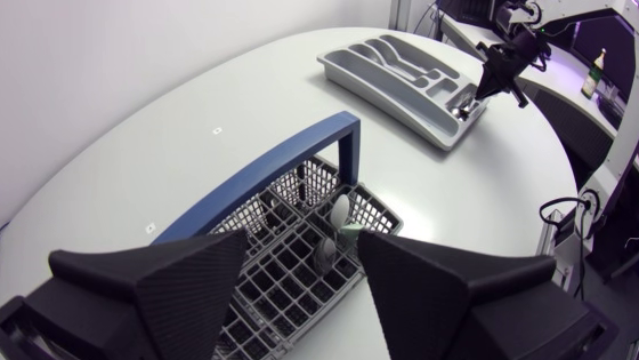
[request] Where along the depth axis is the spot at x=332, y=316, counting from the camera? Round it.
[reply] 29 centimeters
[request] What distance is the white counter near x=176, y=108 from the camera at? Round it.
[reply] 54 centimeters
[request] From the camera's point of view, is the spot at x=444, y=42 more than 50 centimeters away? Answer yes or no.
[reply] yes
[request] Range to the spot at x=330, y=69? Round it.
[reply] 55 centimeters
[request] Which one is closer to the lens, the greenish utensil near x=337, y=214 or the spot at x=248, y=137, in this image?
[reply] the greenish utensil near x=337, y=214
